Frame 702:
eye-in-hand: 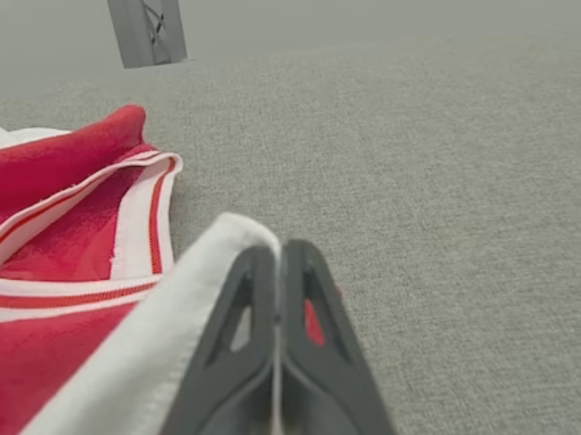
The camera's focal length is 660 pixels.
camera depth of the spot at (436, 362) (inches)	7.6
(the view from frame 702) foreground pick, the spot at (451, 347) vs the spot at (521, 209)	spot at (451, 347)
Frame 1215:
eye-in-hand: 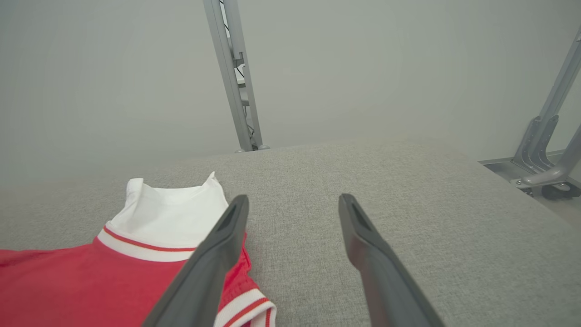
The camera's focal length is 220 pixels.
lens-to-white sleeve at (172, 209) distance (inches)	9.4
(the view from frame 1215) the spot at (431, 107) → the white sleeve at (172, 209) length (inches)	29.3
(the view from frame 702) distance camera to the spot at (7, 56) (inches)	25.9
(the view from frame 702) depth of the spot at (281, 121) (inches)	12.3
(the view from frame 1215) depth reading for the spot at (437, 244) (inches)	7.7
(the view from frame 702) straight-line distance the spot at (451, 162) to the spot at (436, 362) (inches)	4.3
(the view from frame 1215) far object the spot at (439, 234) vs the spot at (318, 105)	spot at (318, 105)
